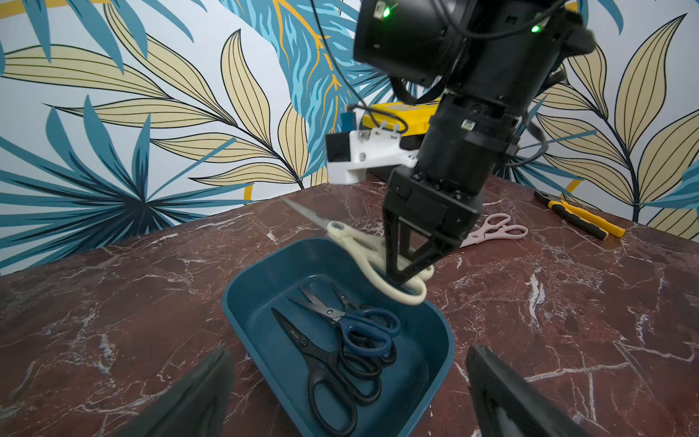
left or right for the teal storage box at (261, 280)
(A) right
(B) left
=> (B)
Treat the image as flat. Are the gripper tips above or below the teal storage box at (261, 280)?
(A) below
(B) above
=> (A)
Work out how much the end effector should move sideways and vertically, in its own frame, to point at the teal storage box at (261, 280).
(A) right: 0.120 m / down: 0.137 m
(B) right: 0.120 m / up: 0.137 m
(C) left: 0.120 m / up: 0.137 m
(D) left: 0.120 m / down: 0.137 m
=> (D)
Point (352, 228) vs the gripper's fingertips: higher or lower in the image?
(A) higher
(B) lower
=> (A)
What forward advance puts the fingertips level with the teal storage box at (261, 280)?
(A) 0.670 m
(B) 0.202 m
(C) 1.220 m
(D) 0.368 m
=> (B)
